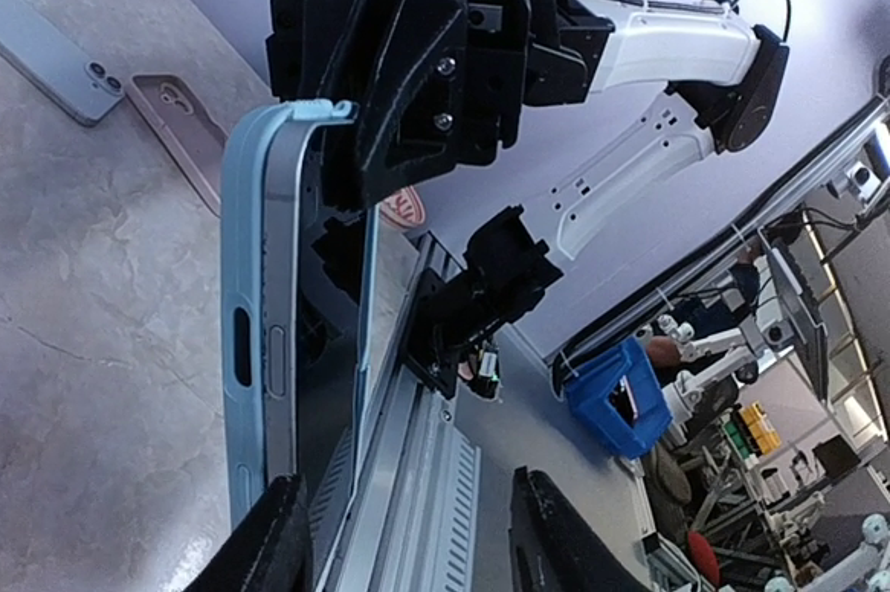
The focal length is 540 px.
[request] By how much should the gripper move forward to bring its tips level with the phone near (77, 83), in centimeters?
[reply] 28.8 centimeters.
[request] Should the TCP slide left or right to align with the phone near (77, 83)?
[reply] Left.
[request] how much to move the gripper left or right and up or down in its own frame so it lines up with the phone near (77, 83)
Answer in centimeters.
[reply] Left by 23.8 centimeters, up by 3.6 centimeters.
